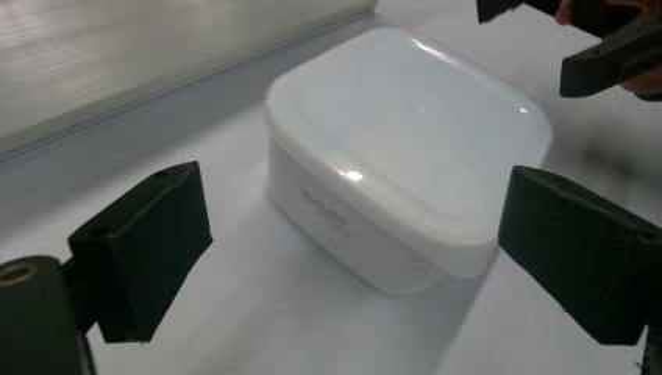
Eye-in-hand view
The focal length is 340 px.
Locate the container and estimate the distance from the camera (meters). (406, 149), 0.138 meters
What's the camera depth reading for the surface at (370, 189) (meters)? 0.122 meters
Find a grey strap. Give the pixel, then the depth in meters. Not in this picture
